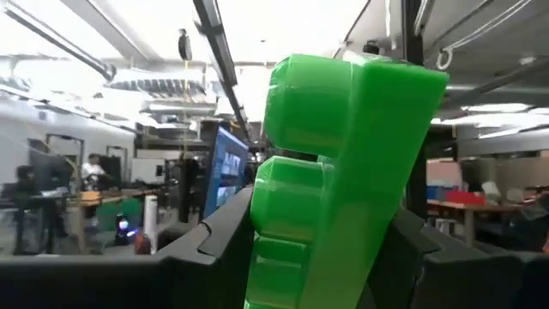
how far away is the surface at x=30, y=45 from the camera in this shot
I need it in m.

3.95 m

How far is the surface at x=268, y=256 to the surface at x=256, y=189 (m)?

0.02 m

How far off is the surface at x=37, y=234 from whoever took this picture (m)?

3.84 m

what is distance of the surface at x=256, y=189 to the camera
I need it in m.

0.08 m

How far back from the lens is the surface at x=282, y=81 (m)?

0.07 m

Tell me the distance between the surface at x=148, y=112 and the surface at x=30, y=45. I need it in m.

1.83 m

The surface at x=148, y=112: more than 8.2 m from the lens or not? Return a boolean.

False

